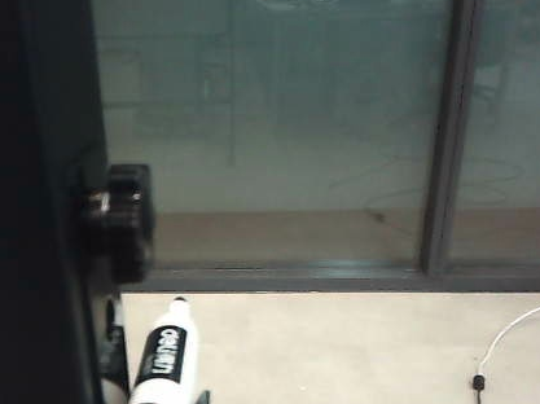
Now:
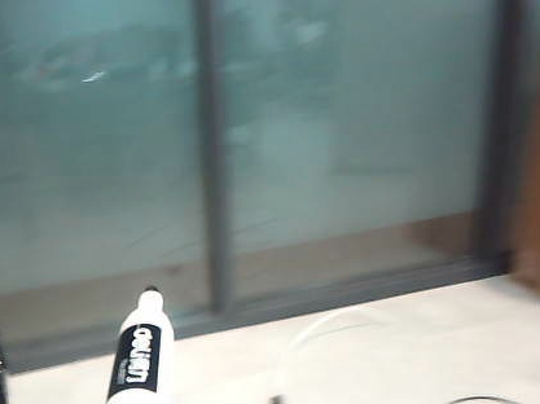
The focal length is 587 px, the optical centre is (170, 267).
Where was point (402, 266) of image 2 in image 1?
out of view
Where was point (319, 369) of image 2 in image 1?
[538, 358]
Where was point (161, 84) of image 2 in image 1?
[401, 6]
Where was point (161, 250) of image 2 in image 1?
[368, 196]
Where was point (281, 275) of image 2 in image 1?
[510, 242]
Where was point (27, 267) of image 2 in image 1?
[224, 196]
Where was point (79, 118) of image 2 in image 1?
[302, 41]
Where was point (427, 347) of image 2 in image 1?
out of view
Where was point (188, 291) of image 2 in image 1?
[392, 242]
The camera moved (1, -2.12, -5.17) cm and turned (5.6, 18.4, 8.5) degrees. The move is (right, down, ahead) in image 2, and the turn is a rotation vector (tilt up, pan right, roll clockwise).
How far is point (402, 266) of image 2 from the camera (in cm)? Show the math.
In image 1: out of view, so can't triangulate
Estimated depth ~ 218.2 cm
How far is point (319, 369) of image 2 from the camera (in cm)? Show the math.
In image 1: (538, 358)
Lens distortion: small
Without the rotation = (538, 358) rotated by (-5.6, -18.4, -8.5) degrees = (328, 366)
Parallax in x = 328 - 319 = 9 px, too small to triangulate
Estimated depth ~ 181.5 cm
